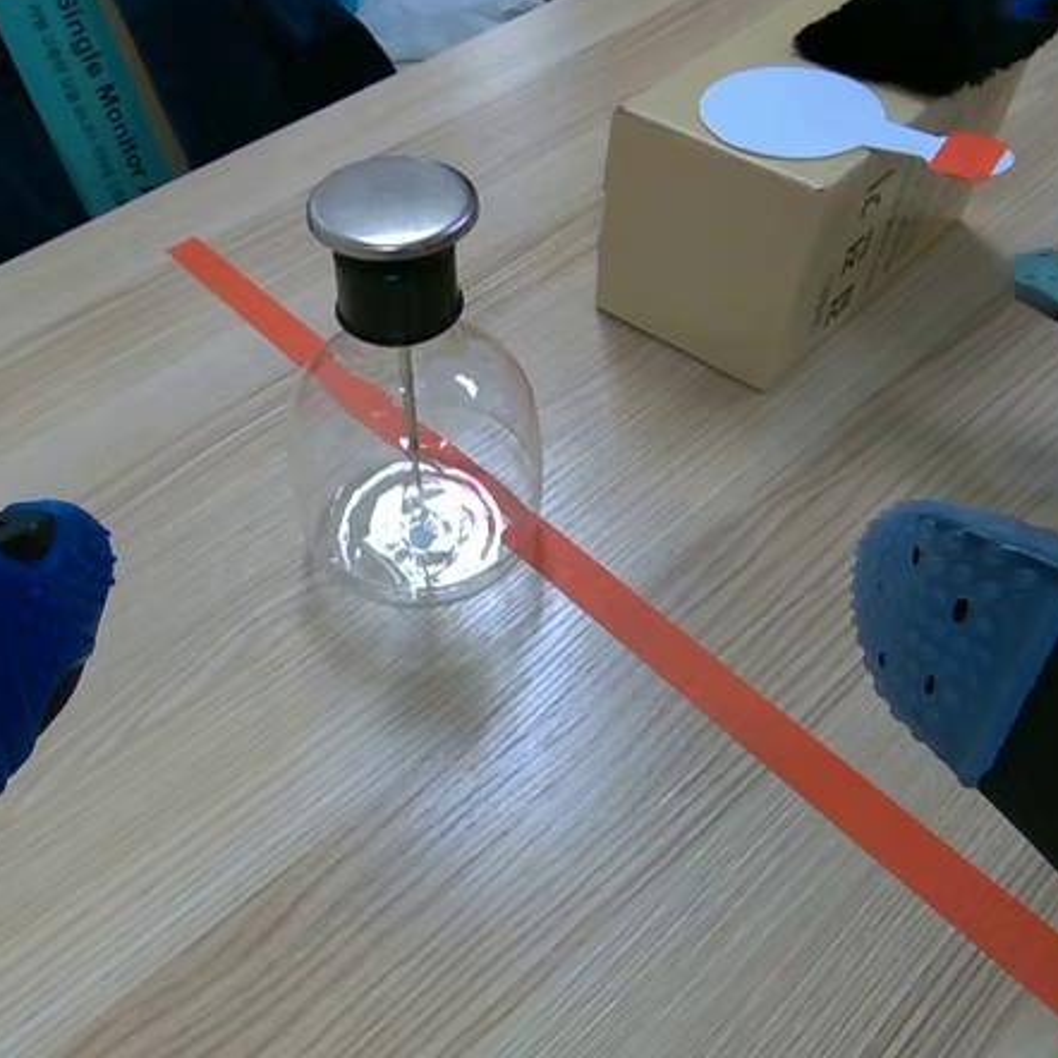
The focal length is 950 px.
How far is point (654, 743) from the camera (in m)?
0.317
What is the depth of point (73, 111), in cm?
58.2
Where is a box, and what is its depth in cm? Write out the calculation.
Position in the image: (37, 10)
Endpoints: (28, 99), (126, 31)
Apparent size = √((126 - 28)² + (99 - 31)²) = 119 px
Actual size ≈ 7.3 cm
Depth = focal length × actual size / apparent size = 950 × 7.3 / 119 = 58.3 cm
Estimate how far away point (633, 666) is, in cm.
33.5
